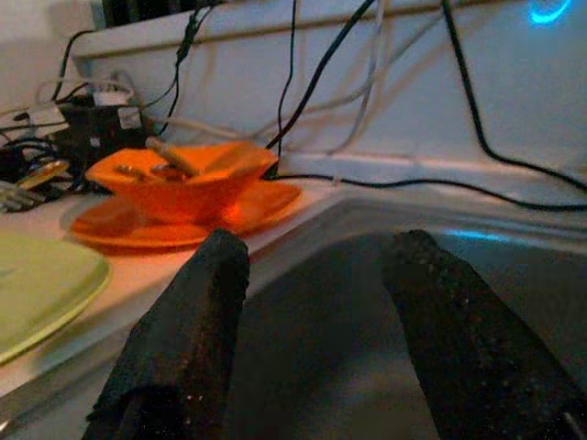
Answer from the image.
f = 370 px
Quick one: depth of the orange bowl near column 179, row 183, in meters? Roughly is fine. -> 0.30 m.
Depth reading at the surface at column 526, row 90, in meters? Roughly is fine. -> 0.35 m.
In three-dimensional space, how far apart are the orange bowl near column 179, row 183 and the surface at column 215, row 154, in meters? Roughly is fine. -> 0.16 m.
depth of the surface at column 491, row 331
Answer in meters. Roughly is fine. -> 0.06 m.
